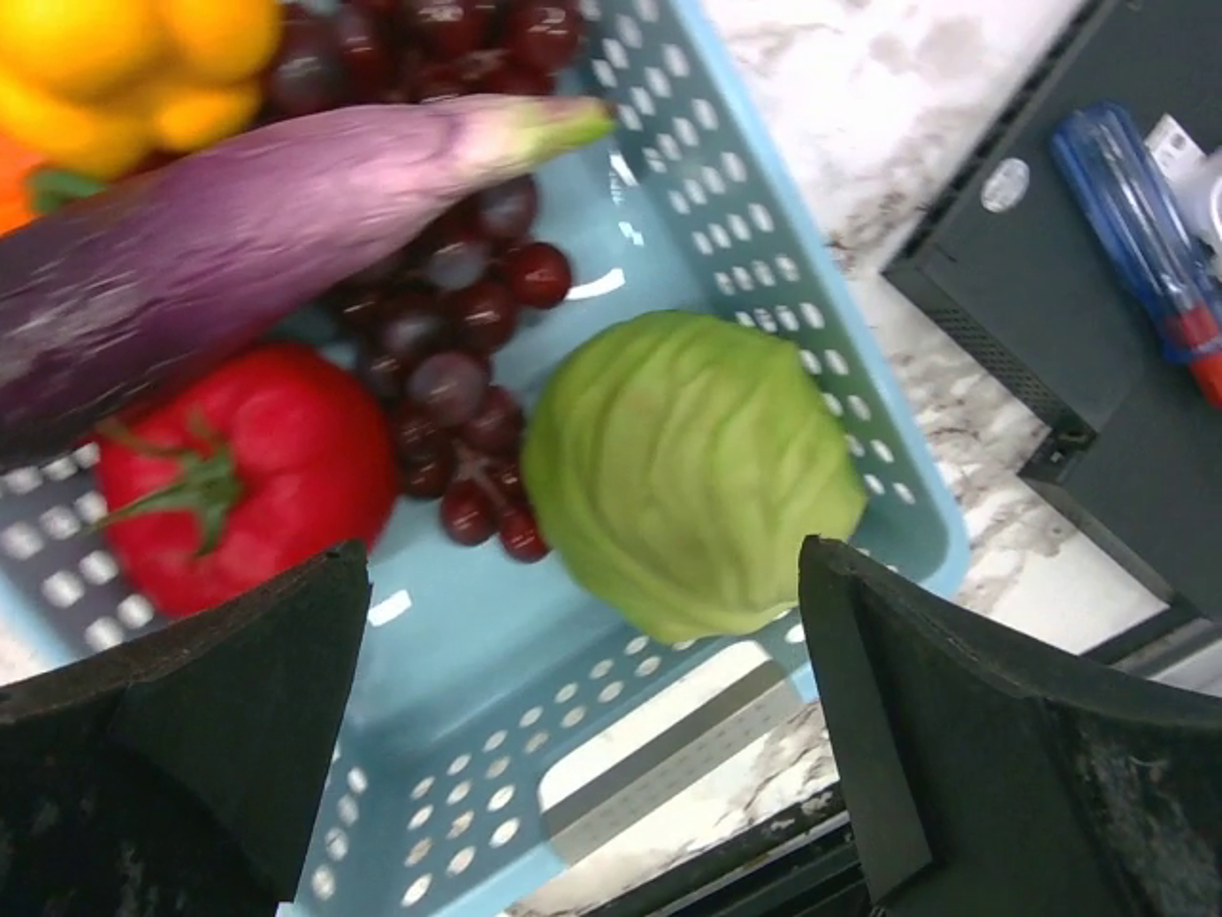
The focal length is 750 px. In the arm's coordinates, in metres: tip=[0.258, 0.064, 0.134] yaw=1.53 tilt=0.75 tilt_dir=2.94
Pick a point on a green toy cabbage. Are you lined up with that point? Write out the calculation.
Green toy cabbage: at (684, 457)
Going straight down, the gripper lands at: (566, 512)
Gap right in the image ≈ 0.026 m
Gap up in the image ≈ 0.017 m
Image right, in the arm's axes = (cos(yaw), sin(yaw)) = (cos(1.53), sin(1.53)) = (0.041, 0.999)
Image up, in the arm's axes = (-sin(yaw), cos(yaw)) = (-0.999, 0.041)
Move = gap right × image right + gap up × image up = 0.026 × (0.041, 0.999) + 0.017 × (-0.999, 0.041) = (-0.016, 0.027) m
Target = tip + move = (0.258, 0.064) + (-0.016, 0.027) = (0.242, 0.091) m
Distance to move = √((-0.016)² + 0.027²) = 0.031 m
Lined up (within 0.02 m)? 0.031 ≥ 0.02, so no
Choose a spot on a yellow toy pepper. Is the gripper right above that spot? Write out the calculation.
Yellow toy pepper: at (107, 81)
Going straight down, the gripper lands at: (566, 512)
Gap right in the image ≈ -0.091 m
Gap up in the image ≈ 0.096 m
Image right, in the arm's axes = (cos(yaw), sin(yaw)) = (cos(1.53), sin(1.53)) = (0.041, 0.999)
Image up, in the arm's axes = (-sin(yaw), cos(yaw)) = (-0.999, 0.041)
Move = gap right × image right + gap up × image up = -0.091 × (0.041, 0.999) + 0.096 × (-0.999, 0.041) = (-0.100, -0.087) m
Target = tip + move = (0.258, 0.064) + (-0.100, -0.087) = (0.158, -0.023) m
Distance to move = √((-0.100)² + (-0.087)²) = 0.133 m
Lined up (within 0.02 m)? 0.133 ≥ 0.02, so no
